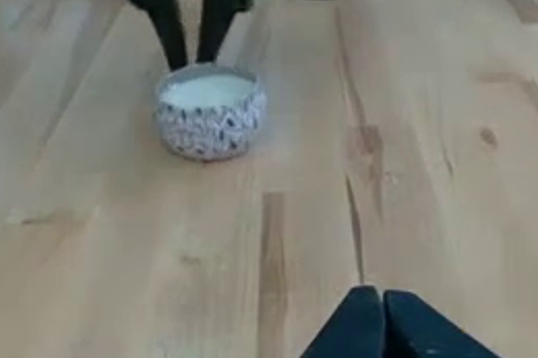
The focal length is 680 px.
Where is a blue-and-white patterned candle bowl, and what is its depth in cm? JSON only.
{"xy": [212, 108], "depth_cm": 36.0}
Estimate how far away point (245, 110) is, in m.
0.370
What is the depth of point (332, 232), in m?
0.324
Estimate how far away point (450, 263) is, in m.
0.303
